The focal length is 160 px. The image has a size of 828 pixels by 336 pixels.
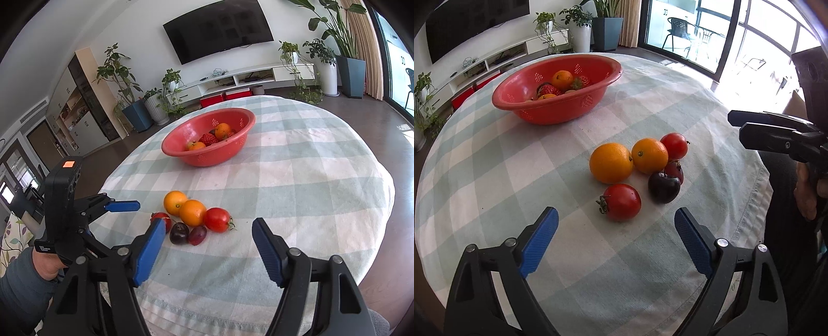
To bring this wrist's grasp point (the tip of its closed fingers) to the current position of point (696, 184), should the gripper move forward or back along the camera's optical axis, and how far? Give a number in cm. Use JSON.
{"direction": "forward", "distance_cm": 2.9}

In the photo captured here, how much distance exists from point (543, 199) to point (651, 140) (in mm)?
121

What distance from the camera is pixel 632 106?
0.764ft

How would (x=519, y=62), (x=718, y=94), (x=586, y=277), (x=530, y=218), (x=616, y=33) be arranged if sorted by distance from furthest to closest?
(x=616, y=33) > (x=519, y=62) > (x=718, y=94) > (x=530, y=218) > (x=586, y=277)

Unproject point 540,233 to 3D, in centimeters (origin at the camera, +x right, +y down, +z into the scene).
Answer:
(-4.3, 3.9, 7.8)

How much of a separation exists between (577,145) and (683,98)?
216 millimetres

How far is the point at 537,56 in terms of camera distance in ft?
5.312

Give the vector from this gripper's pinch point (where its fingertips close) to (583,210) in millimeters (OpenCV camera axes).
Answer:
(-30, 6, 9)

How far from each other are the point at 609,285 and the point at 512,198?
0.126 meters

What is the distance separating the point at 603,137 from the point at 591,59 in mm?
165

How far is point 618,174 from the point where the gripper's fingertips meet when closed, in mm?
27

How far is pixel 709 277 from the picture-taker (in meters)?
0.050

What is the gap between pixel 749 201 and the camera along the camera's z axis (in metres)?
0.141

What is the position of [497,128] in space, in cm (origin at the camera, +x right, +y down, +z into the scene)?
(-19.0, -5.9, 20.0)

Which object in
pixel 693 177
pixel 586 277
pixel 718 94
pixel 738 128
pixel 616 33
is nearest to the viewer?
pixel 586 277

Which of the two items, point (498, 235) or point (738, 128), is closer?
point (498, 235)

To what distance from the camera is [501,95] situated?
0.165 meters

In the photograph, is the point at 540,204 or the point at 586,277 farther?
the point at 540,204

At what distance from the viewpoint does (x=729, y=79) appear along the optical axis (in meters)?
1.594

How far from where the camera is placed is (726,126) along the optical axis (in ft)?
0.748

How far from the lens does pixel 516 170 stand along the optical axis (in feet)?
0.523

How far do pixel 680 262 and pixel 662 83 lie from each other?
320mm

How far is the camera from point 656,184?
0.447ft

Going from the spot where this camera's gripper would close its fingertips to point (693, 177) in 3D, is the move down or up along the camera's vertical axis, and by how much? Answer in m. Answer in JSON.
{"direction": "up", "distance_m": 0.022}

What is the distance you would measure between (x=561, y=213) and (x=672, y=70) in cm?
42.3

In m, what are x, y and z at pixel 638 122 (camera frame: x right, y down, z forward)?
(0.032, -0.059, 0.213)

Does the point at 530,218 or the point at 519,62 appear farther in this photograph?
the point at 519,62
